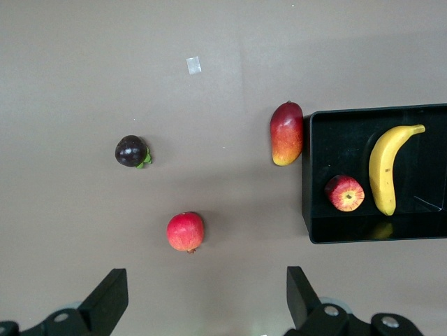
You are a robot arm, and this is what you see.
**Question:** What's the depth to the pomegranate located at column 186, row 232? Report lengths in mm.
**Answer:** 537 mm.

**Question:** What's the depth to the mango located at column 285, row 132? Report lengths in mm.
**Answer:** 492 mm.

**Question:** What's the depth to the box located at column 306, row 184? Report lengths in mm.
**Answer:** 521 mm.

